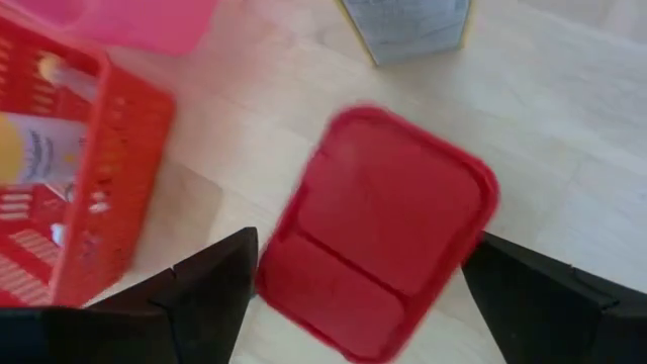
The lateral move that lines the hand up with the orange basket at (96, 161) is 11.8 cm to the left.
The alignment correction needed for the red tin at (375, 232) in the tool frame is 0.3 cm to the right and 1.3 cm up.
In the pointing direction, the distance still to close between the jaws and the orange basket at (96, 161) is 5.0 cm.
